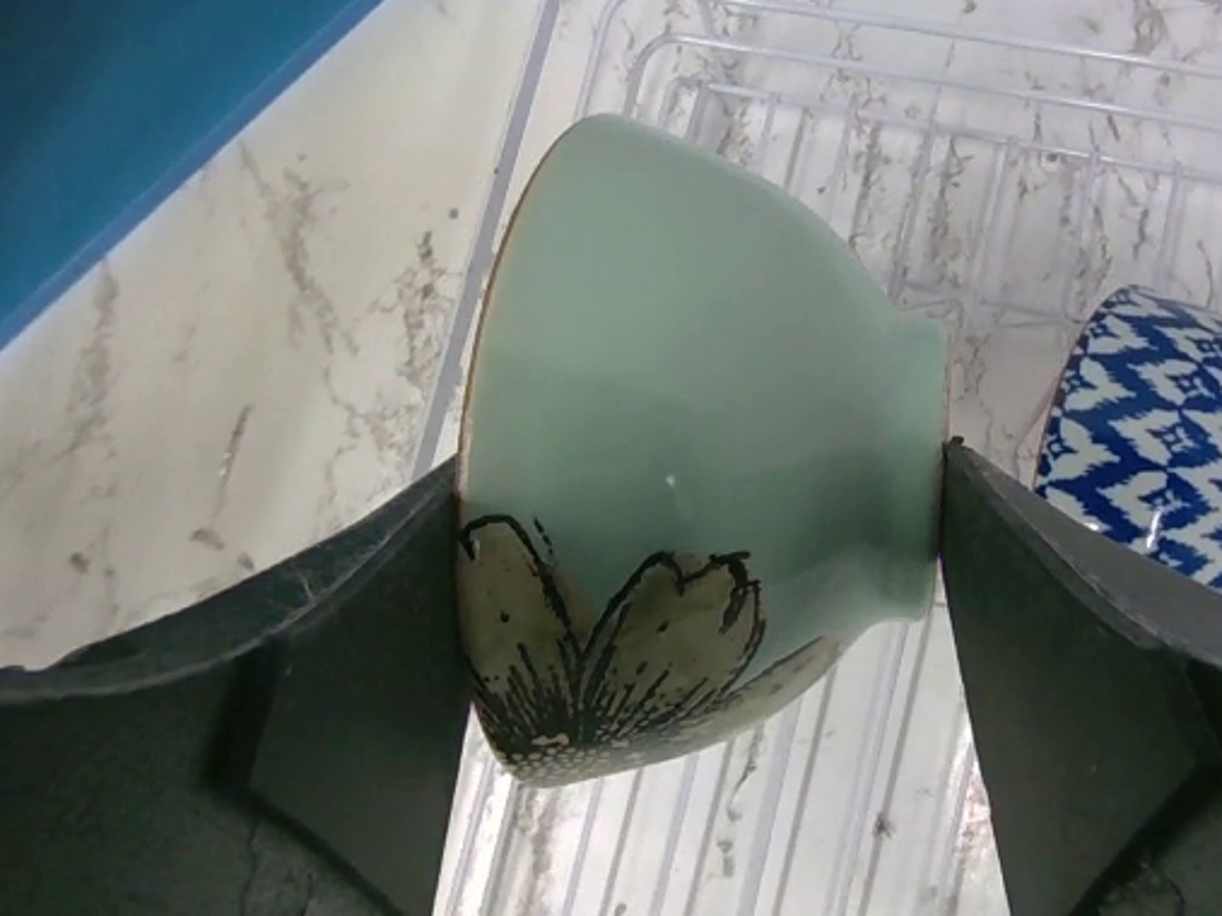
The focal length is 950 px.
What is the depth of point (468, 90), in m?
0.41
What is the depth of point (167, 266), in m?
0.42
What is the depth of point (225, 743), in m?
0.07
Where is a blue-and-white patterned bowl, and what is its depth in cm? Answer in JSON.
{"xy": [1158, 410], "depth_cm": 22.8}
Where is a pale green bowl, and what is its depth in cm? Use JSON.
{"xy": [702, 432], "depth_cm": 12.9}
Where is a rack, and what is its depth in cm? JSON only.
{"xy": [1030, 133], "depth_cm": 36.9}
